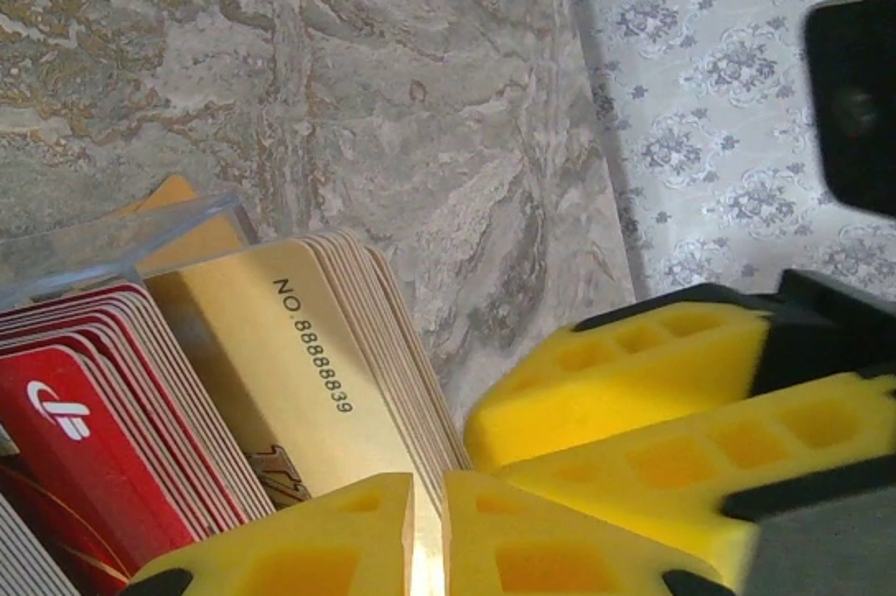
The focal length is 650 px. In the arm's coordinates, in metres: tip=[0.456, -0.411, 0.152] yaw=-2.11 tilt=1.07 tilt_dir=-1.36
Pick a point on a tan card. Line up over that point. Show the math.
Tan card: at (297, 379)
Where the gripper would land: (301, 489)
Gap right in the picture ≈ -0.008 m
Gap up in the picture ≈ 0.019 m
Picture right, in the arm's axes = (cos(yaw), sin(yaw)) = (cos(-2.11), sin(-2.11)) = (-0.513, -0.858)
Picture up, in the arm's axes = (-sin(yaw), cos(yaw)) = (0.858, -0.513)
Move = gap right · picture right + gap up · picture up = -0.008 · (-0.513, -0.858) + 0.019 · (0.858, -0.513) = (0.020, -0.003) m
Target = tip + move = (0.456, -0.411) + (0.020, -0.003) = (0.476, -0.414) m
Length of the move = √(0.020² + (-0.003)²) = 0.02022 m
Lined up before the move (within 0.02 m)? 0.02022 ≥ 0.02, so no
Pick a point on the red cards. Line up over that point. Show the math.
Red cards: at (66, 428)
Where the gripper would land: (301, 489)
Gap right in the picture ≈ -0.034 m
Gap up in the picture ≈ 0.011 m
Picture right, in the arm's axes = (cos(yaw), sin(yaw)) = (cos(-2.11), sin(-2.11)) = (-0.513, -0.858)
Picture up, in the arm's axes = (-sin(yaw), cos(yaw)) = (0.858, -0.513)
Move = gap right · picture right + gap up · picture up = -0.034 · (-0.513, -0.858) + 0.011 · (0.858, -0.513) = (0.027, 0.024) m
Target = tip + move = (0.456, -0.411) + (0.027, 0.024) = (0.483, -0.387) m
Length of the move = √(0.027² + 0.024²) = 0.036 m
Lined up before the move (within 0.02 m)? 0.036 ≥ 0.02, so no
